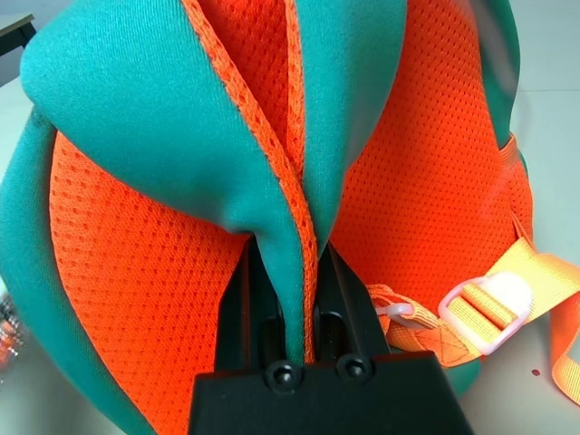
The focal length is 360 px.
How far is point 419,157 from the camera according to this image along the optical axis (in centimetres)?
15.6

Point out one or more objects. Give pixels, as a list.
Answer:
- orange mesh back panel [137, 271]

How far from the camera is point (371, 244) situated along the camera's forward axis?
164mm
